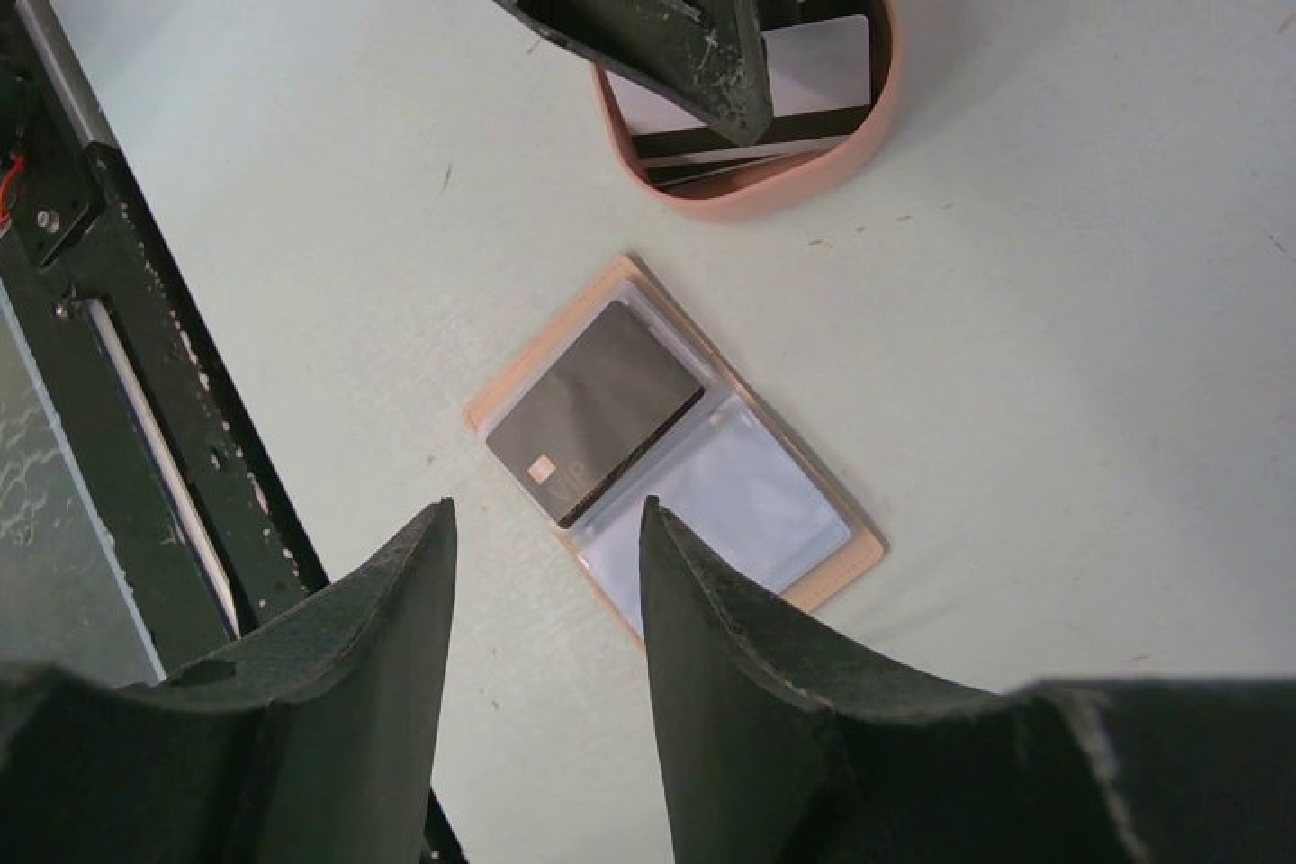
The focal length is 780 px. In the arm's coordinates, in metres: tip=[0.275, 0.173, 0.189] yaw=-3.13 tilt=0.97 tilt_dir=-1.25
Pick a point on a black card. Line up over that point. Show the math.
Black card: pixel (612, 395)
Going straight down, the gripper lands at: (727, 480)
Gap right in the image ≈ -0.046 m
Gap up in the image ≈ 0.034 m
Image right, in the arm's axes = (cos(yaw), sin(yaw)) = (cos(-3.13), sin(-3.13)) = (-1.000, -0.012)
Image up, in the arm's axes = (-sin(yaw), cos(yaw)) = (0.012, -1.000)
Move = gap right * image right + gap up * image up = -0.046 * (-1.000, -0.012) + 0.034 * (0.012, -1.000) = (0.046, -0.033) m
Goal = tip + move = (0.275, 0.173) + (0.046, -0.033) = (0.321, 0.140) m
Distance to move = sqrt(0.046^2 + (-0.033)^2) = 0.057 m
Lined up already (within 0.02 m)? 0.057 >= 0.02, so no
